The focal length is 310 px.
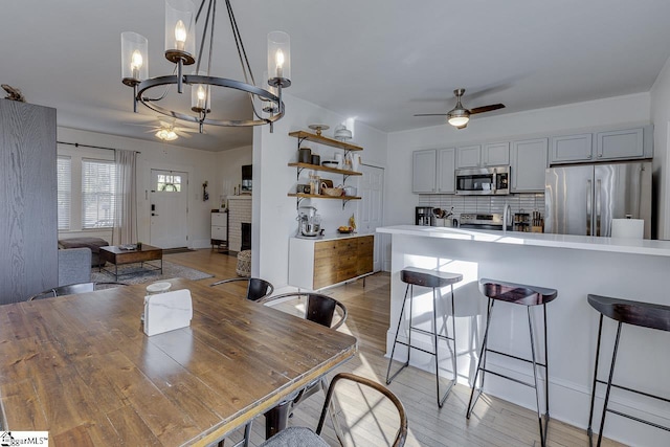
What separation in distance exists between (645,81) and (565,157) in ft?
3.62

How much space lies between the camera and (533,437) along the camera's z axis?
1.81m

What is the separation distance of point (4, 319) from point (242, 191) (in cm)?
658

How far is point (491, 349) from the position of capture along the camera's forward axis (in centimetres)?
224

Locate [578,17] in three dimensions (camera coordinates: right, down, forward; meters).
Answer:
(1.91, -1.62, 2.46)

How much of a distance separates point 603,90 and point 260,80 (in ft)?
14.1

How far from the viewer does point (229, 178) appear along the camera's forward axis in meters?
8.59

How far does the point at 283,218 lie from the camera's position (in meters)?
4.29

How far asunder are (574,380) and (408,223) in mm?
4235

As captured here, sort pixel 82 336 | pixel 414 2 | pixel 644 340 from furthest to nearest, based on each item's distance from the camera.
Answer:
pixel 414 2, pixel 644 340, pixel 82 336

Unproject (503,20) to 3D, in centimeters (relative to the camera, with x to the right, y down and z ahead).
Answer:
(135, -163, 253)

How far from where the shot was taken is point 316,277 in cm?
414

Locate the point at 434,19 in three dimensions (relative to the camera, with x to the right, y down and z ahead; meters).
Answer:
(0.80, -1.64, 2.52)

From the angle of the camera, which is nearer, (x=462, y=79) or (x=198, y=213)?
(x=462, y=79)

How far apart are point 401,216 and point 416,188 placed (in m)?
0.68

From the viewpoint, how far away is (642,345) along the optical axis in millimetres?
1784

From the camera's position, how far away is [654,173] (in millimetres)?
3703

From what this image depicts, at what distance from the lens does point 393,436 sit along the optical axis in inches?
71.1

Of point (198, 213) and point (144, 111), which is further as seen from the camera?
point (198, 213)

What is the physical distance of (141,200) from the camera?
294 inches

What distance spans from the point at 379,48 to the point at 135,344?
9.95ft

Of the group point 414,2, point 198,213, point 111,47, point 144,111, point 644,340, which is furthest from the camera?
point 198,213

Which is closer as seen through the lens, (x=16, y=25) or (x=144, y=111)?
(x=16, y=25)
